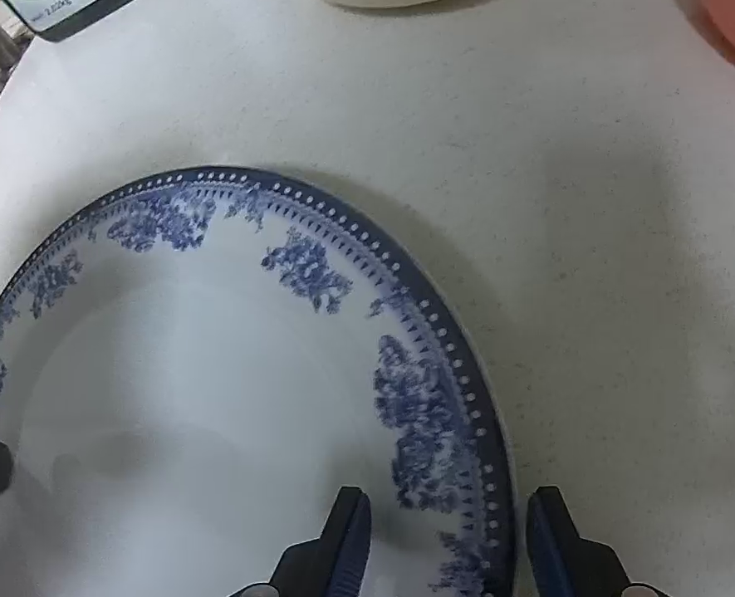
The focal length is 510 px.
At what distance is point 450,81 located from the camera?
0.182 meters

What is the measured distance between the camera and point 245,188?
15.2cm

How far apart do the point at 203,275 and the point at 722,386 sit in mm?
164

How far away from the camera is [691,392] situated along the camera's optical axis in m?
0.126

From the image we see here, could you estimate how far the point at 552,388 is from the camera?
0.137 m

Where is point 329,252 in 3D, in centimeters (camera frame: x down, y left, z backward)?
(-1.3, 1.0, -13.9)

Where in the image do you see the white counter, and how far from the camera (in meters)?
(730, 374), 0.124 meters

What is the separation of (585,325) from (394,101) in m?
0.108

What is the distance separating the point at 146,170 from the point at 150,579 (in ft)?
0.525

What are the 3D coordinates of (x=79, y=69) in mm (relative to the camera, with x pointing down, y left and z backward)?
(-144, 181, -257)

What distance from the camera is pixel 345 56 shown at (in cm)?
19.9

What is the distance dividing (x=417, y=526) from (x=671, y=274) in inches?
4.24

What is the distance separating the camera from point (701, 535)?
111 millimetres

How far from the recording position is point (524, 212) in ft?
0.514

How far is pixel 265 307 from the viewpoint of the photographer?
0.491ft

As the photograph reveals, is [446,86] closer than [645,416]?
No

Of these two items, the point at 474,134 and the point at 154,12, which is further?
the point at 154,12

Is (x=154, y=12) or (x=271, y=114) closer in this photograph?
(x=271, y=114)
